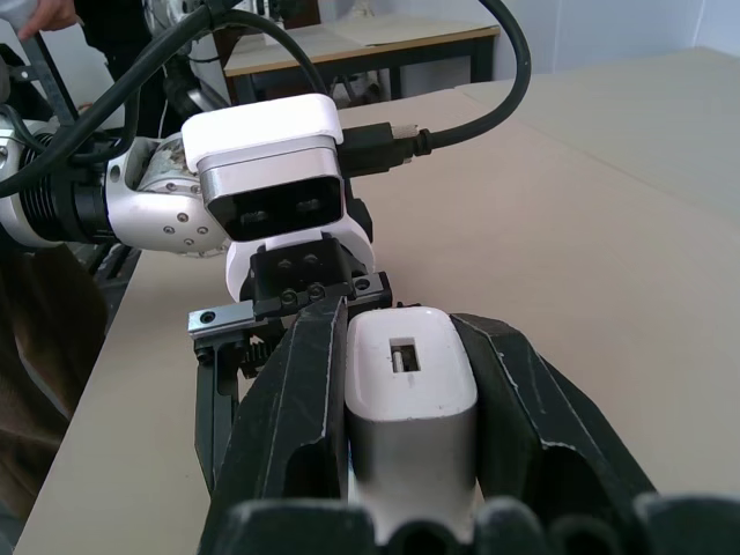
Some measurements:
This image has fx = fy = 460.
distance camera to the white charger at pixel 409,400: 73 millimeters.
the spot at pixel 263,334-the spot at pixel 199,224 closer to camera: The spot at pixel 263,334.
camera depth of the spot at pixel 64,487: 191 millimeters.
the spot at pixel 249,394 z distance from camera: 65 millimeters.
